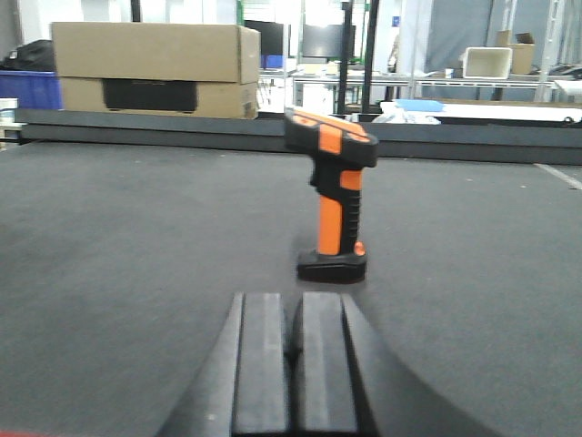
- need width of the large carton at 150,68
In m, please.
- Maybe 0.219 m.
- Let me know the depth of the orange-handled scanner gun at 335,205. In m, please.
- The depth is 0.474 m.
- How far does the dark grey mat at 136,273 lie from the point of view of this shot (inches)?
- 20.2 in or so.
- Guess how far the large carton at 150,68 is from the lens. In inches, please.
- About 44.5 in.
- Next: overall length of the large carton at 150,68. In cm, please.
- 52.0 cm.
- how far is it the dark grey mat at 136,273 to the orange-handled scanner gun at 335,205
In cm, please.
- Approximately 23.7 cm.
